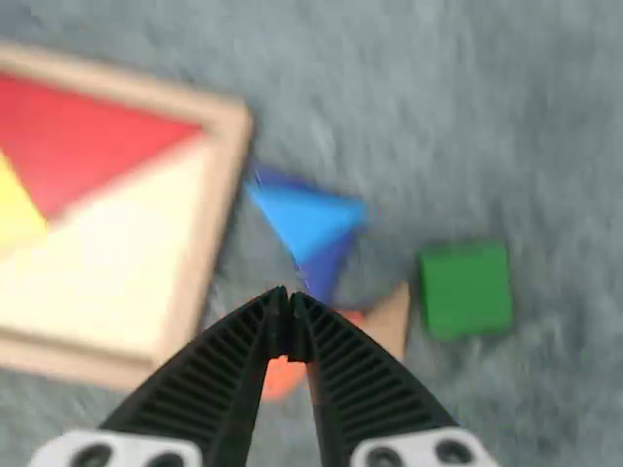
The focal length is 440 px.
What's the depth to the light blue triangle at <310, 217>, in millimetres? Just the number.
173

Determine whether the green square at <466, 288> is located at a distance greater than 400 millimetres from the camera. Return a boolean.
False

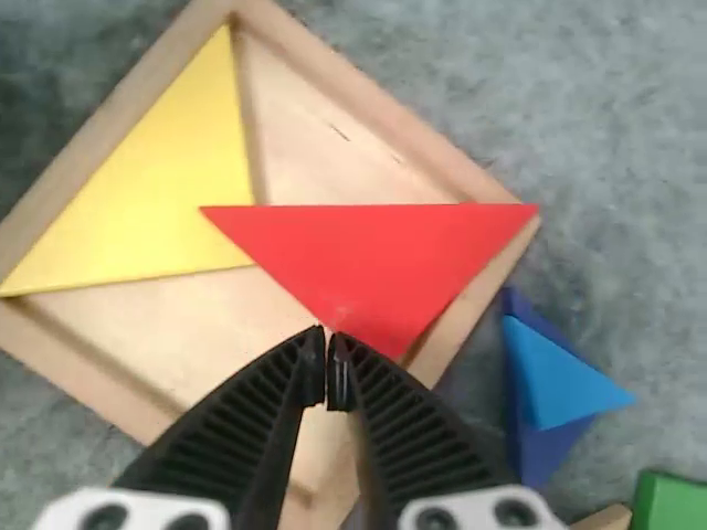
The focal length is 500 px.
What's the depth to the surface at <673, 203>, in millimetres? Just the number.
175

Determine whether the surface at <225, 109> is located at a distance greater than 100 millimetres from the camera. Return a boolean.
True

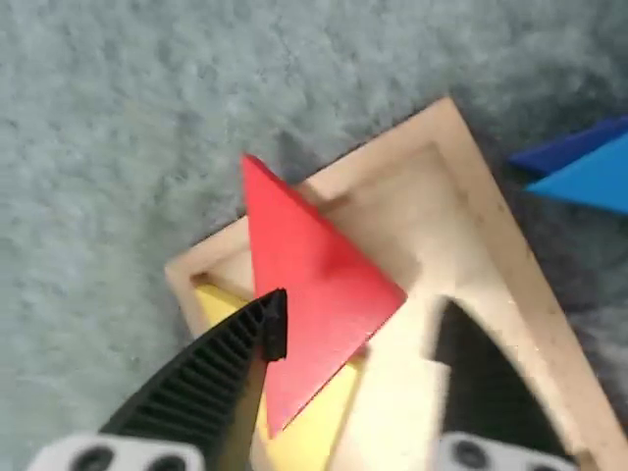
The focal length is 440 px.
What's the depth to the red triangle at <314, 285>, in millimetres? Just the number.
137

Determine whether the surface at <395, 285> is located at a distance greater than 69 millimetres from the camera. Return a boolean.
True

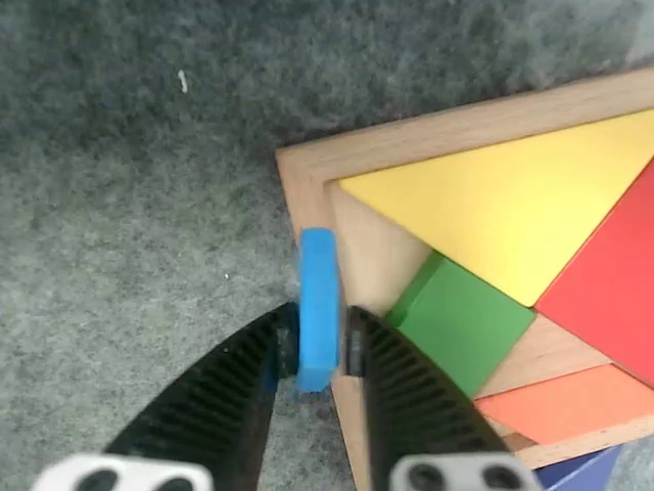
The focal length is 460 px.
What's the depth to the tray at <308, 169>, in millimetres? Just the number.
115

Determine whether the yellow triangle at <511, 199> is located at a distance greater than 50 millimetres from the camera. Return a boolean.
True

